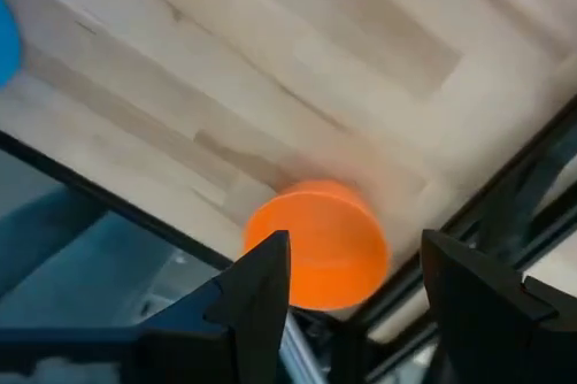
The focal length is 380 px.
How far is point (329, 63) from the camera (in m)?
0.27
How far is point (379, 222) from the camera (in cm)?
32.6
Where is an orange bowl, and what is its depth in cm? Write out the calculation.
Location: (339, 252)
Edges: (277, 195), (366, 297)
Size in pixels = sqrt((366 - 277)^2 + (297 - 195)^2) = 135 px
Real size ≈ 10.9 cm
Depth = focal length * real size / size in pixels = 380 * 10.9 / 135 = 30.7 cm
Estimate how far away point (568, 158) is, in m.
0.26
